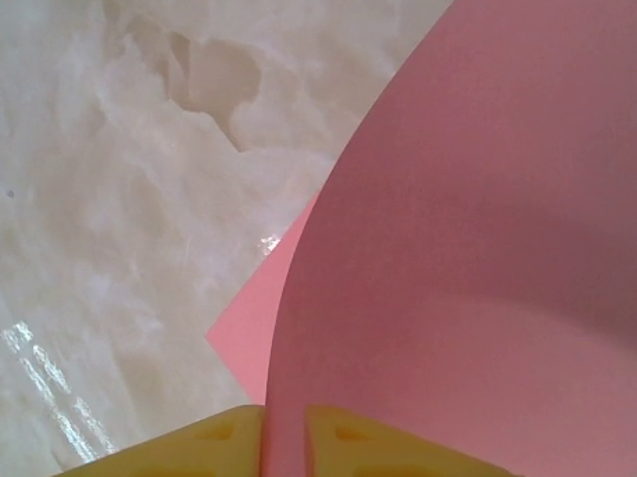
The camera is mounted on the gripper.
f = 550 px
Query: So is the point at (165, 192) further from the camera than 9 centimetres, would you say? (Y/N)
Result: Y
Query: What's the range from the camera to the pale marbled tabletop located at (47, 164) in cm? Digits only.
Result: 21
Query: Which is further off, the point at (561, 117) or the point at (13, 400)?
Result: point at (13, 400)
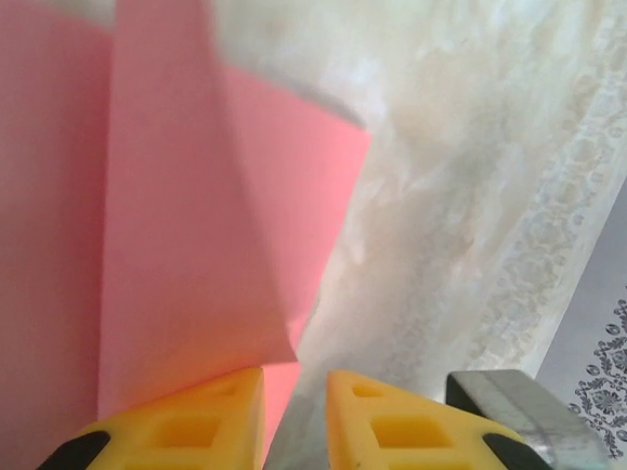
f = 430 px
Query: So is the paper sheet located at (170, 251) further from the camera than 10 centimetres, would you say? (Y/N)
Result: N
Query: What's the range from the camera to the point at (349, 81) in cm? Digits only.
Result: 10
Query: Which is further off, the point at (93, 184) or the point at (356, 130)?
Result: point at (356, 130)
